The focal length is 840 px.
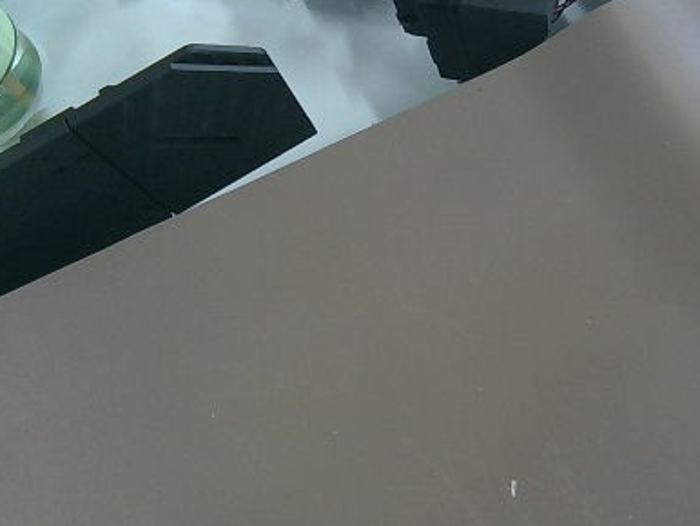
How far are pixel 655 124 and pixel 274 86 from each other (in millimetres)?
213

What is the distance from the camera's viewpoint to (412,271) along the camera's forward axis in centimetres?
41.8

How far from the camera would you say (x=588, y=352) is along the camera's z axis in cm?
38.1

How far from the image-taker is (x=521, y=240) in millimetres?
408

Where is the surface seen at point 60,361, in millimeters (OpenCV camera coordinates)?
(-149, 51, 455)

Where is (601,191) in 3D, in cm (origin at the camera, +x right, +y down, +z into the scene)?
(12.3, -3.5, 40.5)

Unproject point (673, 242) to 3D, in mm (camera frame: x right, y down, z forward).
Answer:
(153, -10, 387)

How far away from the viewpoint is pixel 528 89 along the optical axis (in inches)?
17.08

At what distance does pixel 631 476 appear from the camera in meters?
0.36

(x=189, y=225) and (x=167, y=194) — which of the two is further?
(x=167, y=194)

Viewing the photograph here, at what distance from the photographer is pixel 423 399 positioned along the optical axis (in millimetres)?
395

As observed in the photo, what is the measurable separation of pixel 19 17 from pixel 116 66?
0.365ft

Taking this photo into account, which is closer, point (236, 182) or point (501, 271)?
point (501, 271)

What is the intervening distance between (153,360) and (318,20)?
29.5 cm

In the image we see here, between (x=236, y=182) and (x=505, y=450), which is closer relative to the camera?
(x=505, y=450)

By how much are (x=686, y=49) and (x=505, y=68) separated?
0.09 meters

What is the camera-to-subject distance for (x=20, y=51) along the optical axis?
2.040ft

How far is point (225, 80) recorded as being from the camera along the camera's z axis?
1.523 ft

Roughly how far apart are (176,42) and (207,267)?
0.26 m

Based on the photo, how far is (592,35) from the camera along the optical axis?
1.402 feet

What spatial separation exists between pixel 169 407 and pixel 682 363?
0.809 ft

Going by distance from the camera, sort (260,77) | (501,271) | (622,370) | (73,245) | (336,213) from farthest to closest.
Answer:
(73,245) > (260,77) > (336,213) > (501,271) > (622,370)

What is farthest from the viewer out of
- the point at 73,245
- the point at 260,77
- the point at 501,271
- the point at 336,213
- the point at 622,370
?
the point at 73,245
